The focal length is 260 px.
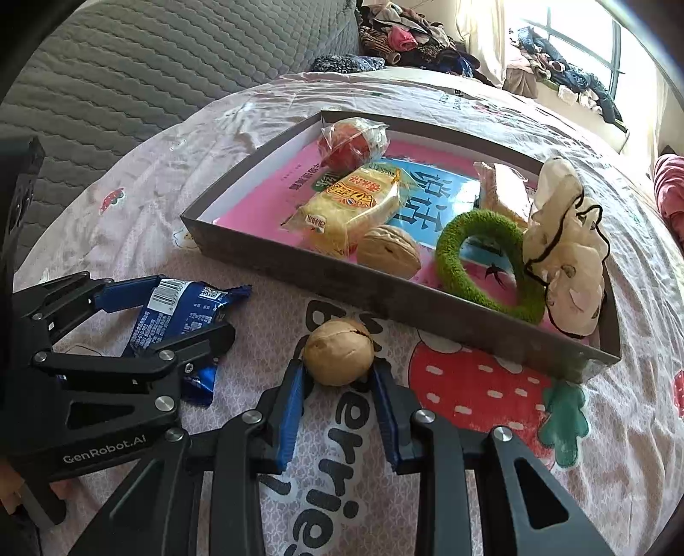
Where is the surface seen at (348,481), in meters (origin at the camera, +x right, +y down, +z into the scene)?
(0.004, 0.078, 0.093)

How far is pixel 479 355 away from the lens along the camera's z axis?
0.12m

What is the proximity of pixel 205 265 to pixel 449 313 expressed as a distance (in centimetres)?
16.4

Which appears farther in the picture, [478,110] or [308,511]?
[478,110]

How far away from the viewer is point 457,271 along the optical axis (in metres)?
0.13

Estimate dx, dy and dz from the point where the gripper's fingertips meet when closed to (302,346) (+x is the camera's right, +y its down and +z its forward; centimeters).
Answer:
(-2.1, -1.1, 0.7)

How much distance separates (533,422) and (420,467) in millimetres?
87

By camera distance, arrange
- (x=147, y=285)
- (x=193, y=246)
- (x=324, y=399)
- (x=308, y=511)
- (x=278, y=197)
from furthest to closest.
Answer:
1. (x=278, y=197)
2. (x=193, y=246)
3. (x=147, y=285)
4. (x=324, y=399)
5. (x=308, y=511)

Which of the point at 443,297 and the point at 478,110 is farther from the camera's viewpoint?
the point at 478,110

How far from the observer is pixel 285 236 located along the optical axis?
0.18 meters

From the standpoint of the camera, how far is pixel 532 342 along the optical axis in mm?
104

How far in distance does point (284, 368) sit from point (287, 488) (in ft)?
0.20

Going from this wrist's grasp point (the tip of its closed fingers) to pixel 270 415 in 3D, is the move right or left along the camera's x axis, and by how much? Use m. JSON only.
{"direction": "left", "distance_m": 0.023}

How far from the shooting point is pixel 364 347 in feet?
0.36

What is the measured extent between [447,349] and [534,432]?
6.9 centimetres

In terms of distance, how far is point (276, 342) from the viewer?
0.14m

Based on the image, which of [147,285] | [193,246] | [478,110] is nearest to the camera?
[147,285]

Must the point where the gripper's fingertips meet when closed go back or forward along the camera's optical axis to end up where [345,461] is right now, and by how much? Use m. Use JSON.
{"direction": "back", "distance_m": 0.030}

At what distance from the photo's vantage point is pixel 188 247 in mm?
186

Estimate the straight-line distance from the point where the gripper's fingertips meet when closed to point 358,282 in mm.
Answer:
46

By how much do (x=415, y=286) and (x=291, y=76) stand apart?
0.81m

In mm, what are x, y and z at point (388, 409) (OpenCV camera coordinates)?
(16, 36, 79)

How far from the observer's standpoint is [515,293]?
13.9 centimetres

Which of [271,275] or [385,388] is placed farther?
[271,275]

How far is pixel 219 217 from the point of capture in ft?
0.63

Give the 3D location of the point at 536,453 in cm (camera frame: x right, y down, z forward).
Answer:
(9.9, 7.8, 8.6)

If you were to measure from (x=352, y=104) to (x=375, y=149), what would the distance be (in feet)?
0.78
